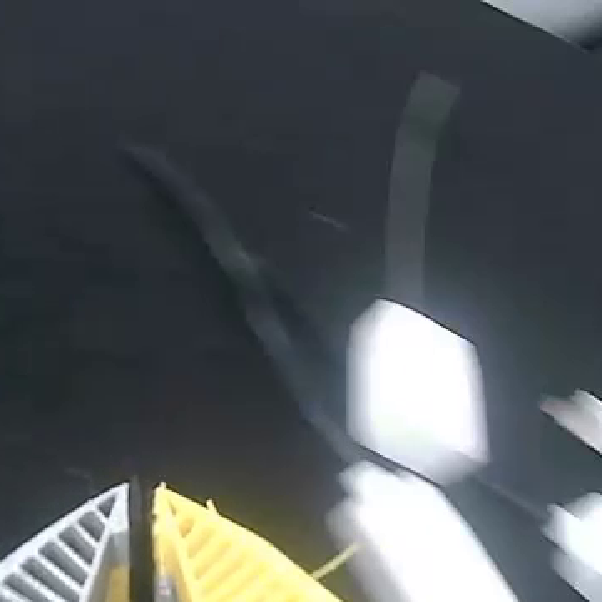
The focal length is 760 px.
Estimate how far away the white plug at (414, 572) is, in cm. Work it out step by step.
True span ≈ 3.3 cm
Edges: (373, 600), (473, 534)
Span in the image = √((473 − 373)² + (600 − 534)²) = 120 px
Depth = focal length × true span ÷ span in the image = 760 × 3.3 ÷ 120 = 20.9 cm
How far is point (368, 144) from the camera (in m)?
0.296
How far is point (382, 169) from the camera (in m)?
0.293
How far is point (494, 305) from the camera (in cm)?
28.4
